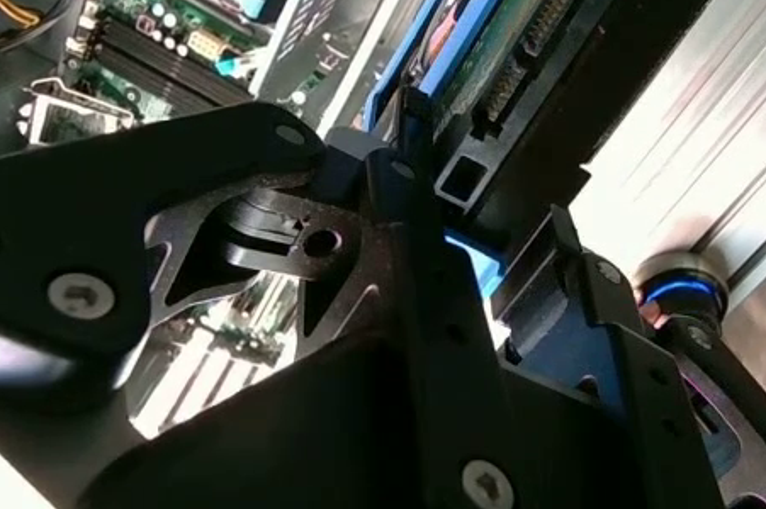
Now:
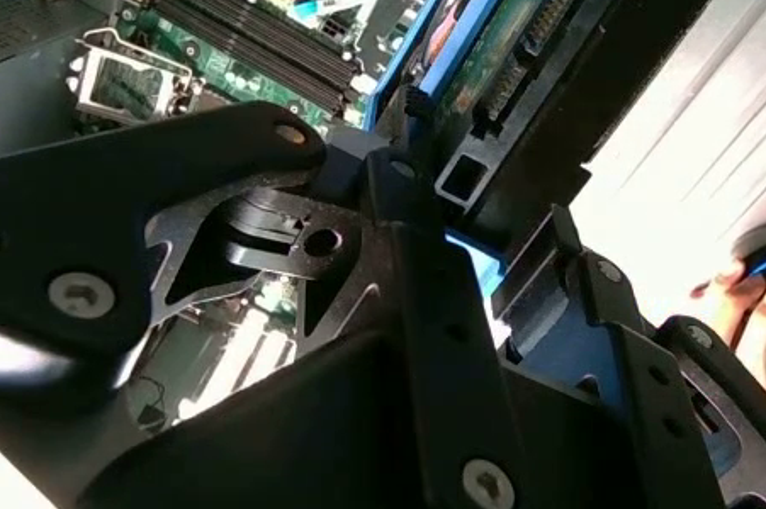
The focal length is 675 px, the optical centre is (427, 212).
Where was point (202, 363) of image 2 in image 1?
[145, 382]
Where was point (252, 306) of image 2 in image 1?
[198, 325]
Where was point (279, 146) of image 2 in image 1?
on the gripper
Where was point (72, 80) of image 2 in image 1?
[21, 124]
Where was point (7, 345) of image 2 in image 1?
on the gripper
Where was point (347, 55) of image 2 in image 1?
hidden
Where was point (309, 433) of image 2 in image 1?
on the gripper
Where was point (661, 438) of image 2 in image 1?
on the gripper
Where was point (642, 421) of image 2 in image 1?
on the gripper
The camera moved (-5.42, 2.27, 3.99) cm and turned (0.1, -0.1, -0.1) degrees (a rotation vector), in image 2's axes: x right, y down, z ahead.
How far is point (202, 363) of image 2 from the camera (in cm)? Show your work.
Same point in image 1: (145, 382)
Lens distortion: small
Corrected for the turn = (145, 382) rotated by (-0.1, 0.1, 0.1) degrees = (146, 383)
Shift in x = 146 - 202 = -56 px
Pixels from centre = 146 - 427 = -281 px
Depth = (focal length * move right - pixels from centre * move ahead) / shift = (675 * (-5.42) - (-281) * 3.99) / (-56) = (-3658.5 - (-1121.19)) / (-56) = -2537.31 / (-56) = 45.3 cm
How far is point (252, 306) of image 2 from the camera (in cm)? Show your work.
Same point in image 1: (198, 325)
Lens distortion: small
Corrected for the turn = (198, 325) rotated by (-0.1, 0.1, 0.1) degrees = (199, 326)
Shift in x = 199 - 252 = -53 px
Pixels from centre = 199 - 427 = -228 px
Depth = (focal length * move right - pixels from centre * move ahead) / shift = (675 * (-5.42) - (-228) * 3.99) / (-53) = (-3658.5 - (-909.72)) / (-53) = -2748.78 / (-53) = 51.9 cm
